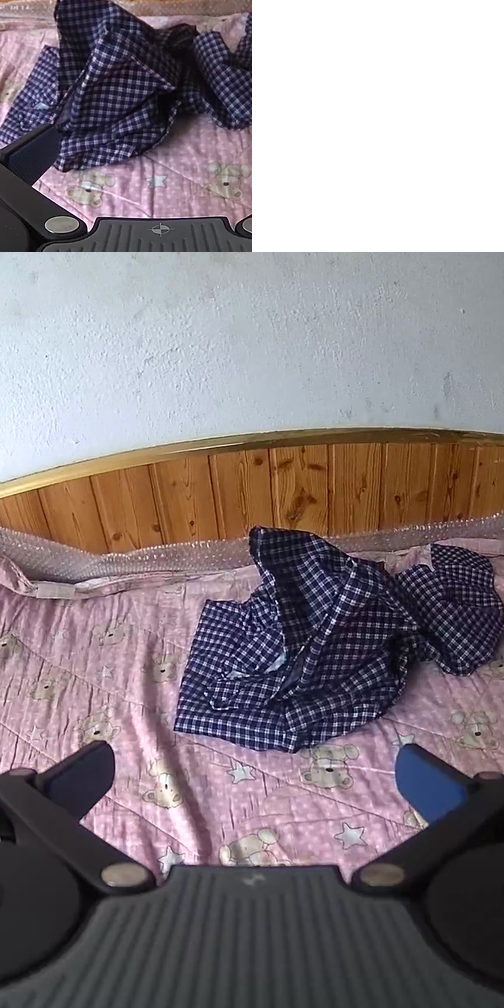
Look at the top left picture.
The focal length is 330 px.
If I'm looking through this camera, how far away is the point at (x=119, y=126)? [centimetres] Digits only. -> 44.0
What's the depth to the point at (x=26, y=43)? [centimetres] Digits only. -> 61.5
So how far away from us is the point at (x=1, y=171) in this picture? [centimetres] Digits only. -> 8.6
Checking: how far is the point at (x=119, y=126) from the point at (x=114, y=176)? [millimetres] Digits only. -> 66
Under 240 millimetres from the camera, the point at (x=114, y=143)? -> no
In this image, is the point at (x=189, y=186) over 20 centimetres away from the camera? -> yes
